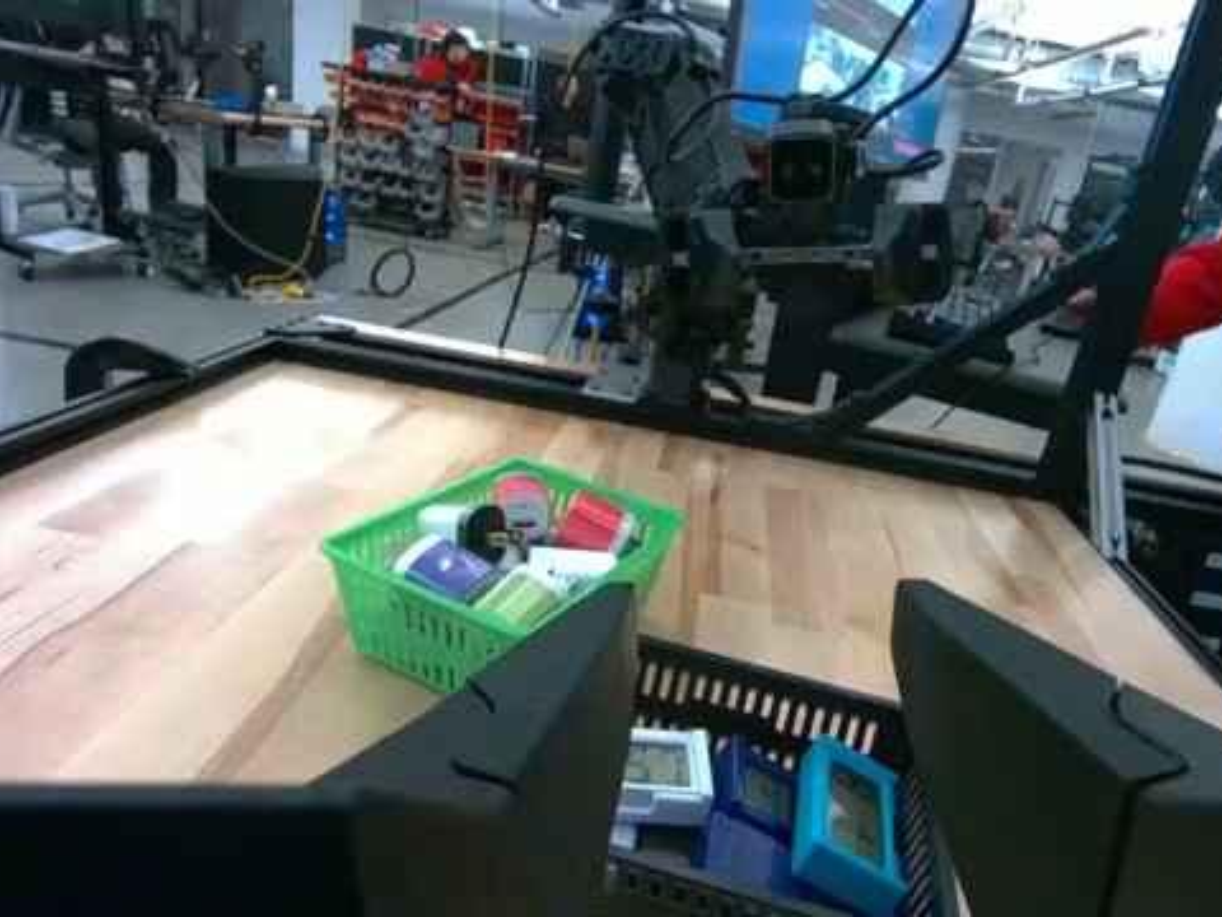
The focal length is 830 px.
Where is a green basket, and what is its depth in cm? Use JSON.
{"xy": [421, 632], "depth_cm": 34.4}
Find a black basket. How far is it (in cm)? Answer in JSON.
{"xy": [709, 691], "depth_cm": 33.1}
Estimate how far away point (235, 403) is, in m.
0.633
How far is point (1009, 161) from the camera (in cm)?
384.8
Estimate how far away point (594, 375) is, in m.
0.797
